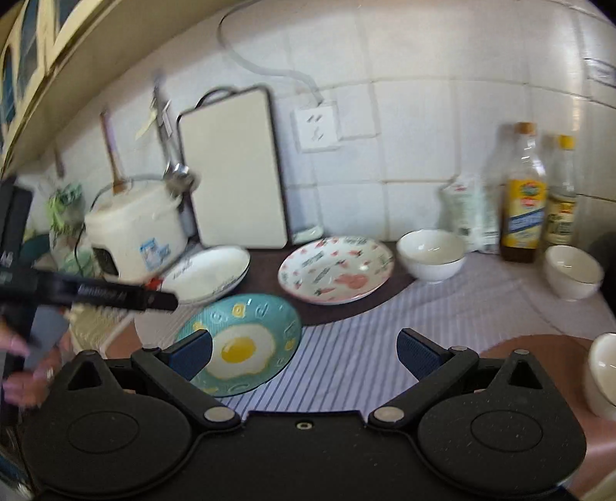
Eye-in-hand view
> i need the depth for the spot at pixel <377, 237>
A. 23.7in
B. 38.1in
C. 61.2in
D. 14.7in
A
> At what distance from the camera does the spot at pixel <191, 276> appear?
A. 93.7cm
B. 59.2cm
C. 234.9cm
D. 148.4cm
B
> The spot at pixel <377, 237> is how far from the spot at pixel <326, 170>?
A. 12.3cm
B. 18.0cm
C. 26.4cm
B
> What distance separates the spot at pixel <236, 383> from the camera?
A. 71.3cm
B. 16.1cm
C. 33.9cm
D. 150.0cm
C
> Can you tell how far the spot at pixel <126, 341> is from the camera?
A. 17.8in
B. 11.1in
A
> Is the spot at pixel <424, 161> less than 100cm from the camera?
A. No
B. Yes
B
